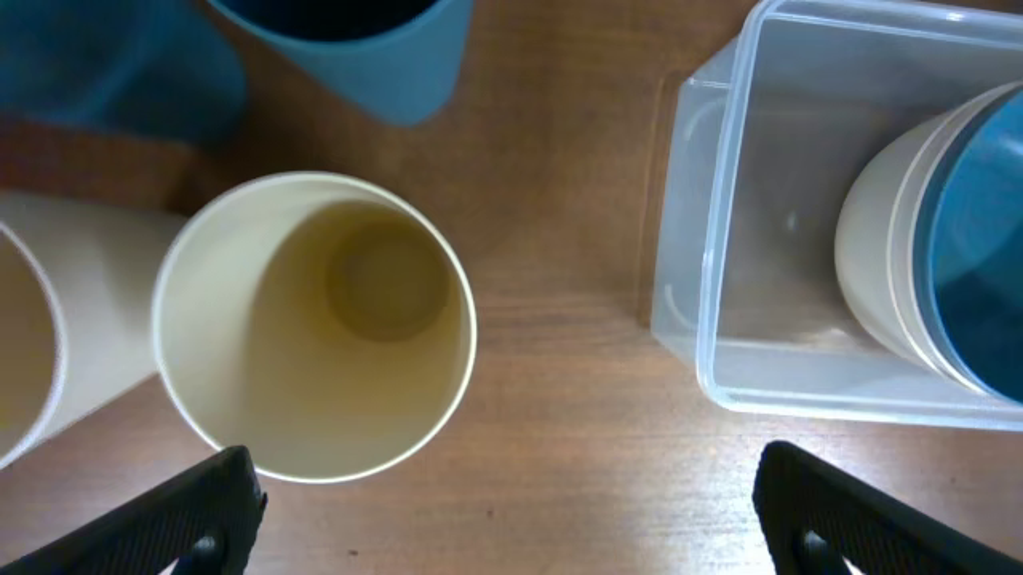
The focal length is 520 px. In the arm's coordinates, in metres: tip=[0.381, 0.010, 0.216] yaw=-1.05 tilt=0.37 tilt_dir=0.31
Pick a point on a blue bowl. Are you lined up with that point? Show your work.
Blue bowl: at (967, 237)
Where the gripper would land: (481, 310)
Offset right in the picture ≈ 0.293 m
Offset up in the picture ≈ 0.049 m
Picture right, in the arm's axes = (cos(yaw), sin(yaw)) = (cos(-1.05), sin(-1.05)) = (0.498, -0.867)
Picture up, in the arm's axes = (-sin(yaw), cos(yaw)) = (0.867, 0.498)
Move = offset right × picture right + offset up × picture up = 0.293 × (0.498, -0.867) + 0.049 × (0.867, 0.498) = (0.188, -0.230) m
Goal = tip + move = (0.381, 0.010) + (0.188, -0.230) = (0.569, -0.220) m
Distance to move = √(0.188² + (-0.230)²) = 0.297 m
Lined up (within 0.02 m)? 0.297 ≥ 0.02, so no
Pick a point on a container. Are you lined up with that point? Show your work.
Container: at (793, 111)
Where the gripper would land: (481, 310)
Offset right in the picture ≈ 0.193 m
Offset up in the picture ≈ 0.127 m
Picture right, in the arm's axes = (cos(yaw), sin(yaw)) = (cos(-1.05), sin(-1.05)) = (0.498, -0.867)
Picture up, in the arm's axes = (-sin(yaw), cos(yaw)) = (0.867, 0.498)
Move = offset right × picture right + offset up × picture up = 0.193 × (0.498, -0.867) + 0.127 × (0.867, 0.498) = (0.206, -0.104) m
Goal = tip + move = (0.381, 0.010) + (0.206, -0.104) = (0.587, -0.094) m
Distance to move = √(0.206² + (-0.104)²) = 0.231 m
Lined up (within 0.02 m)? 0.231 ≥ 0.02, so no
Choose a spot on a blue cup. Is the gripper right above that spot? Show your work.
Blue cup: at (378, 47)
Where the gripper would land: (481, 310)
Offset right in the picture ≈ -0.033 m
Offset up in the picture ≈ 0.095 m
Picture right, in the arm's axes = (cos(yaw), sin(yaw)) = (cos(-1.05), sin(-1.05)) = (0.498, -0.867)
Picture up, in the arm's axes = (-sin(yaw), cos(yaw)) = (0.867, 0.498)
Move = offset right × picture right + offset up × picture up = -0.033 × (0.498, -0.867) + 0.095 × (0.867, 0.498) = (0.066, 0.076) m
Goal = tip + move = (0.381, 0.010) + (0.066, 0.076) = (0.447, 0.086) m
Distance to move = √(0.066² + 0.076²) = 0.101 m
Lined up (within 0.02 m)? 0.101 ≥ 0.02, so no
